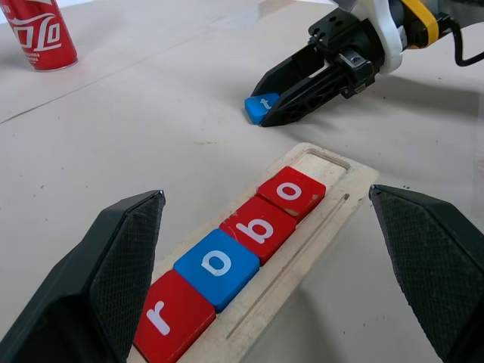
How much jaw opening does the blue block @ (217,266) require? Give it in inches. 1.2 in
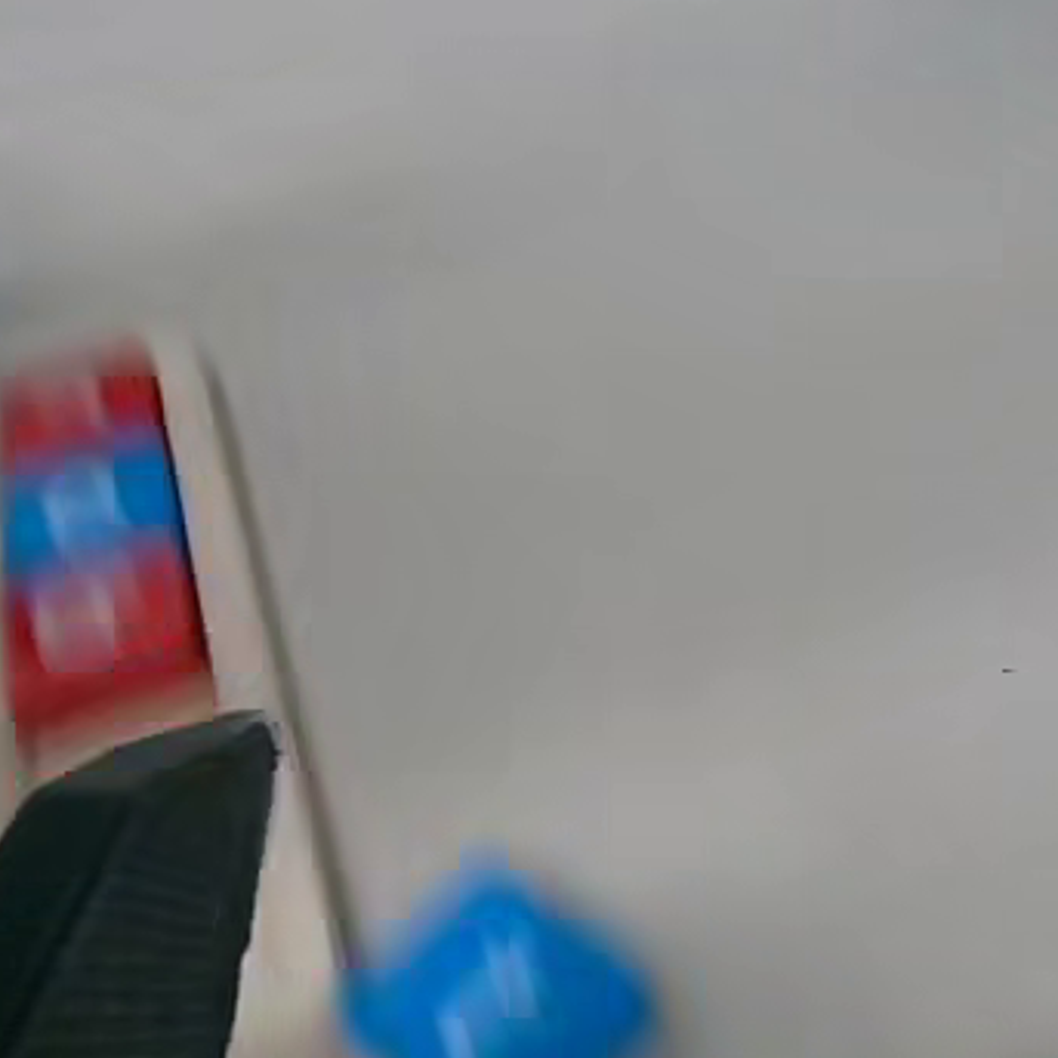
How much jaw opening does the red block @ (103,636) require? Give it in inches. 1.2 in
